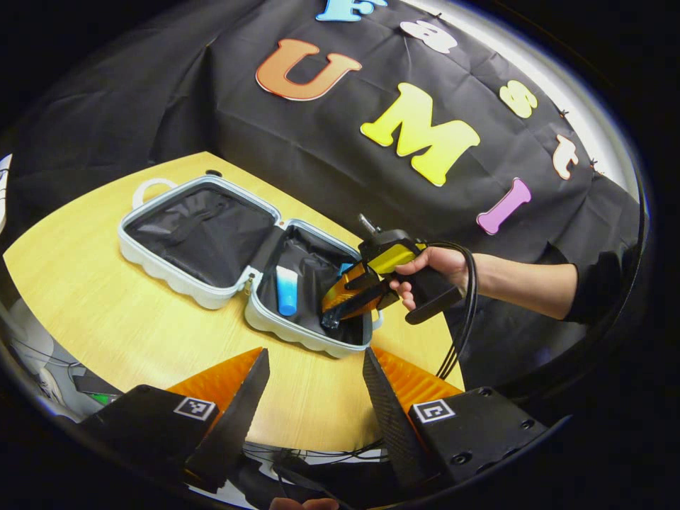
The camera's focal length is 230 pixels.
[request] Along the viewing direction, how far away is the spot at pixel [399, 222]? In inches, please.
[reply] 30.7 in
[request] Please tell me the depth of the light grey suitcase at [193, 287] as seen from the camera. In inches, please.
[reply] 9.8 in
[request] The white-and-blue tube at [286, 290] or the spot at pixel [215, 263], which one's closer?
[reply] the spot at pixel [215, 263]
